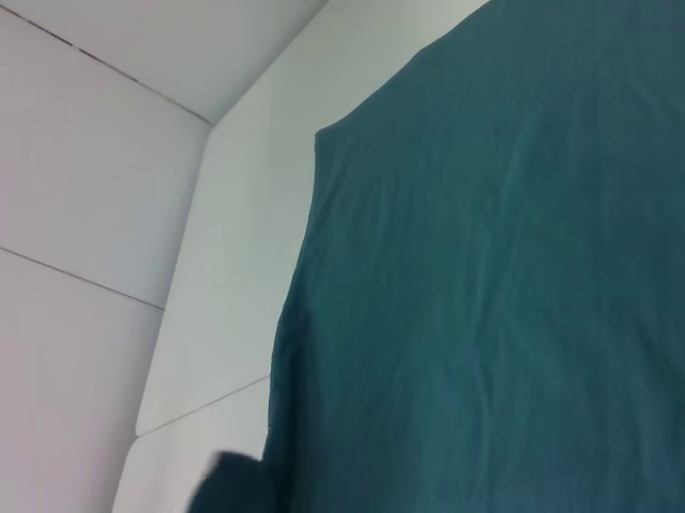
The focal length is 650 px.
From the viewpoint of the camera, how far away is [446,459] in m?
0.428

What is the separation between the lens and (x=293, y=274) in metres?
0.713

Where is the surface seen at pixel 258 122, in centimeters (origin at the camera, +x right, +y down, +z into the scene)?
(-14.5, -21.8, 103.6)

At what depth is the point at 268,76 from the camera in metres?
1.093

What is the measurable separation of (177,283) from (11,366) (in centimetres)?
26.1

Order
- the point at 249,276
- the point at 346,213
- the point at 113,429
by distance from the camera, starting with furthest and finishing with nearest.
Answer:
1. the point at 113,429
2. the point at 249,276
3. the point at 346,213

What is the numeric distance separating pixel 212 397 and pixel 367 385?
0.302 metres

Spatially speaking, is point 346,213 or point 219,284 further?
point 219,284

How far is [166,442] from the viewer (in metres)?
0.823

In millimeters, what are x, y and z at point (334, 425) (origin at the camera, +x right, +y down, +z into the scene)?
(-12, 140, 544)

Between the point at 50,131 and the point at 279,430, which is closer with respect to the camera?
the point at 279,430

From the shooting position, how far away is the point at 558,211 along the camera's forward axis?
0.437 metres

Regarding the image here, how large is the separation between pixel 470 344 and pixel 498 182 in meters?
0.131

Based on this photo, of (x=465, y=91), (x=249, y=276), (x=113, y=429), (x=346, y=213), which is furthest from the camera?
(x=113, y=429)

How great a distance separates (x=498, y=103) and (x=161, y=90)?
814mm

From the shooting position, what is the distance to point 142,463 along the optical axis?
85.7 cm

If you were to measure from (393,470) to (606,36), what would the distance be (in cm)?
34.7

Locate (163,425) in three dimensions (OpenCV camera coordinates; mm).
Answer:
(-243, 219, 852)

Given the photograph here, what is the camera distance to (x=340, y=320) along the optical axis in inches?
23.70

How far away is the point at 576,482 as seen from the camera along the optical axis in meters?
0.347

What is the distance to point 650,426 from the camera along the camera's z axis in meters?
0.327

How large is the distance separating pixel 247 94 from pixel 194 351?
49.6 centimetres
